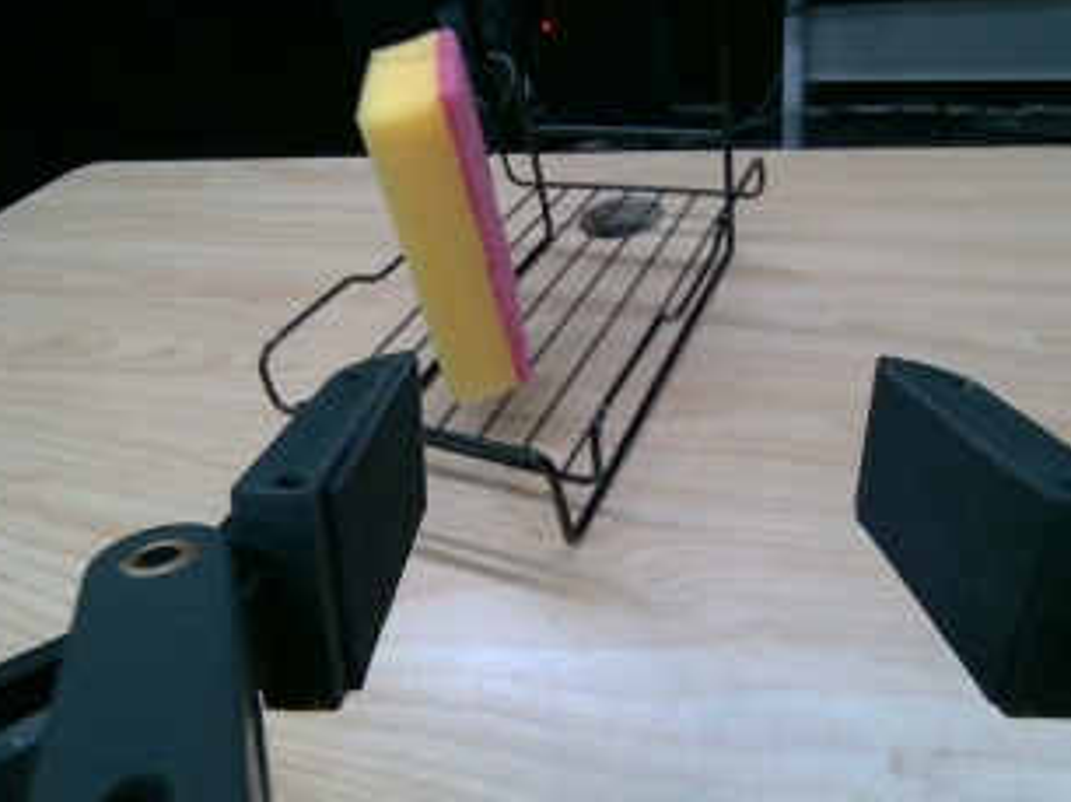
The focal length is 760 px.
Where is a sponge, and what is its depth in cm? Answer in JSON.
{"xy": [442, 208], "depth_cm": 23.0}
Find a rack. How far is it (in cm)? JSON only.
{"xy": [575, 292], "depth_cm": 38.7}
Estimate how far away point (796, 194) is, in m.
0.424
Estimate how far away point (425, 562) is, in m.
0.270
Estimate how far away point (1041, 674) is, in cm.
7.2
